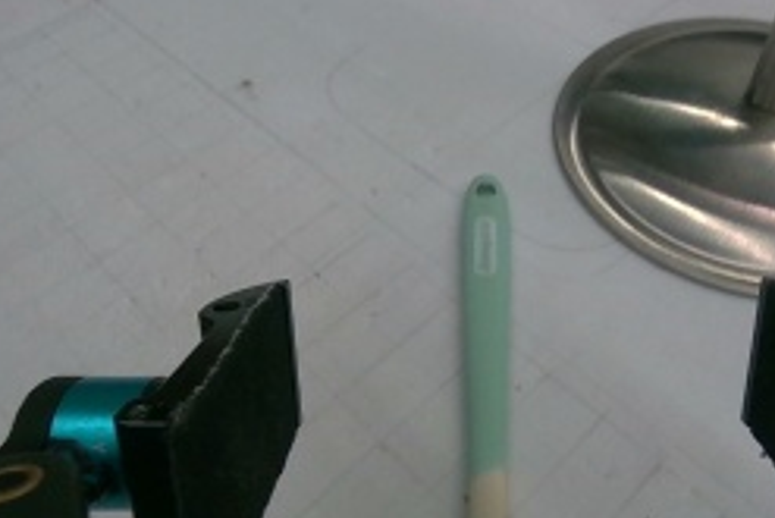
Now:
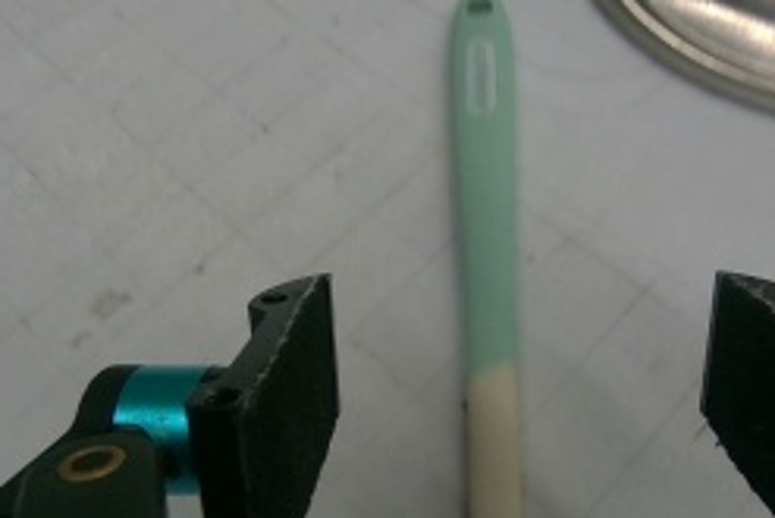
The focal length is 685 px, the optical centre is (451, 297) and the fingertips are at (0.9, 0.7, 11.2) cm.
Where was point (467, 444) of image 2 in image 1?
out of view
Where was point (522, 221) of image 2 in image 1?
[513, 359]
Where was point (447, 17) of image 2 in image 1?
[460, 194]
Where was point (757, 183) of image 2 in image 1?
[692, 337]
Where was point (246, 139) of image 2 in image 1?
[302, 282]
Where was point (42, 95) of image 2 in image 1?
[141, 237]
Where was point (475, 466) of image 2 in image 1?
out of view
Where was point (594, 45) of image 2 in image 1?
[571, 223]
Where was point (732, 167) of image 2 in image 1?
[673, 324]
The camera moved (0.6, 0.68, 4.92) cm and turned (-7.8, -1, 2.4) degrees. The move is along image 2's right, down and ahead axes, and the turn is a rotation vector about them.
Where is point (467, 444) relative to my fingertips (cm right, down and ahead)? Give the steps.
Same point in image 1: out of view, so can't triangulate
Depth ≈ 13.1 cm
Right of the camera = (x - centre x) * depth / focal length = (467 - 451) * 13.1 / 685 = 0.3 cm
Down from the camera = (y - centre y) * depth / focal length = (444 - 297) * 13.1 / 685 = 2.8 cm
Offset = (right, down, depth) - fingertips = (0.3, 2.8, 13.1) - (0.9, 0.7, 11.2) = (-0.6, 2.1, 1.9) cm
Would closing now pinch that exact spot? no
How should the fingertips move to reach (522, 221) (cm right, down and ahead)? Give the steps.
Same point in image 1: (513, 359)
Lens distortion: small
With the camera's turn undone = (513, 359) rotated by (7.8, 1, -2.4) degrees = (525, 263)
Parallax in y = 263 - 221 = 42 px
Pixels from centre = 263 - 297 = -34 px
Depth = (focal length * move down - pixels from centre * move ahead) / parallax = (685 * 0.68 - (-34) * 4.92) / 42 = (465.8 - (-167.28)) / 42 = 633.08 / 42 = 15.1 cm
Right of the camera = (x - centre x) * depth / focal length = (522 - 451) * 15.1 / 685 = 1.6 cm
Down from the camera = (y - centre y) * depth / focal length = (221 - 297) * 15.1 / 685 = -1.7 cm
Offset = (right, down, depth) - fingertips = (1.6, -1.7, 15.1) - (0.9, 0.7, 11.2) = (0.7, -2.4, 3.9) cm
Would closing now pinch that exact spot? no
